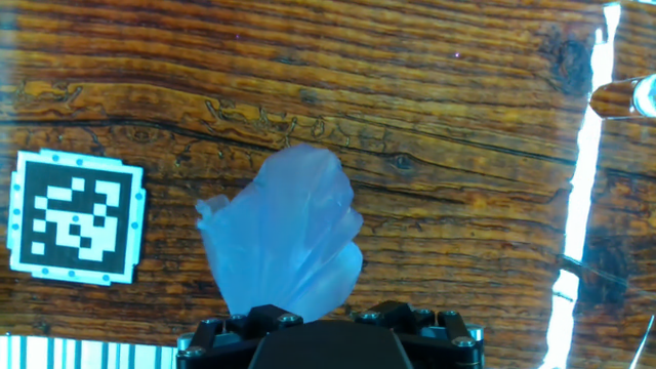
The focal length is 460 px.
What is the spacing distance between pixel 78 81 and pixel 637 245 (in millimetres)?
900

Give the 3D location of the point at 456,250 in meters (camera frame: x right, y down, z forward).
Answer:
(0.199, 0.095, 0.739)

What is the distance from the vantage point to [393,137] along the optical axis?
27.91 inches

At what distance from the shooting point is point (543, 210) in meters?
0.740

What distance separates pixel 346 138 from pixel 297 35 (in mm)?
167

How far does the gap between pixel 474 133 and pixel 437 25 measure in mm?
173

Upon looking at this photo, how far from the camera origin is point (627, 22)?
0.713 metres

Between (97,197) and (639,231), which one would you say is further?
(639,231)

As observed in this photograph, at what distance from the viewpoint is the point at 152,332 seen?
0.714 metres

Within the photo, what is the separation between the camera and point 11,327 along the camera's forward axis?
2.274 ft

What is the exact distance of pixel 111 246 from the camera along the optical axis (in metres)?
0.691

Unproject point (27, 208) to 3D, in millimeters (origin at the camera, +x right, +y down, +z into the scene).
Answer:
(-442, 25, 673)

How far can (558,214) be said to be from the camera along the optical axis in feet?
2.436

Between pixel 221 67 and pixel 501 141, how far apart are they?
17.32 inches

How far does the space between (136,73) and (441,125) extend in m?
0.456

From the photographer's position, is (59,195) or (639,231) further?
(639,231)

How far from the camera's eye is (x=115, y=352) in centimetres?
71.2

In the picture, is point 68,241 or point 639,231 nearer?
point 68,241

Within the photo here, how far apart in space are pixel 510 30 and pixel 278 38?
0.350 m

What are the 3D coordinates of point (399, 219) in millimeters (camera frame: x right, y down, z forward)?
(106, 45, 726)

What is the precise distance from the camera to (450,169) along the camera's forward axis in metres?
0.722
